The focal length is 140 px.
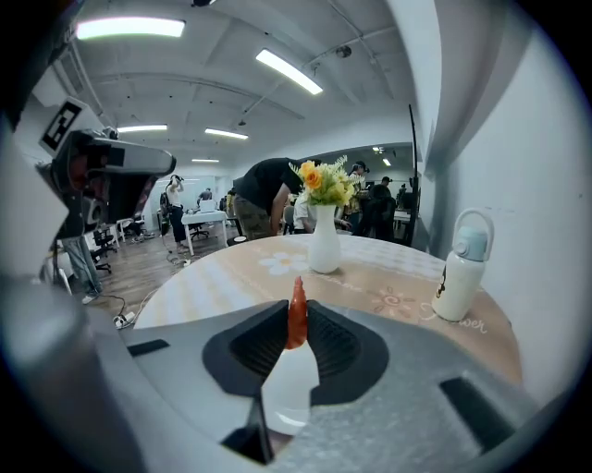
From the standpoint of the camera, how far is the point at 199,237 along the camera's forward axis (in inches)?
142.27

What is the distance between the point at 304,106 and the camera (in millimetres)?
2918

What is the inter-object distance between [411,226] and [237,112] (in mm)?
4918

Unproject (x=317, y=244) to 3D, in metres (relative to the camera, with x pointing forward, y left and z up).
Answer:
(0.393, -0.057, -0.033)

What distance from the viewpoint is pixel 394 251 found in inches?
21.48

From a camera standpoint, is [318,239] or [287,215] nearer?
[318,239]

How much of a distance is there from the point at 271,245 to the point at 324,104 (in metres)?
3.991

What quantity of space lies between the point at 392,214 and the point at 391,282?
1.411m

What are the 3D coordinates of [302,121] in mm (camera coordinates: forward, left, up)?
(3457, -154, 3256)

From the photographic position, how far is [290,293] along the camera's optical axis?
31.9 centimetres

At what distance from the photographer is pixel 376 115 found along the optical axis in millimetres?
2215

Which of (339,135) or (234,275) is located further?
(339,135)

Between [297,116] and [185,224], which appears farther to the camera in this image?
[297,116]

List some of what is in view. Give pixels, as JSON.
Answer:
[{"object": "slim orange-red shrimp", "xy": [297, 319]}]

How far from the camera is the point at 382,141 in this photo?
2340mm

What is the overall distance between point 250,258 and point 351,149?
135.53 inches

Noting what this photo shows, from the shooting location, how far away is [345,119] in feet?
8.881

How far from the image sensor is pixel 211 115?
10.138ft
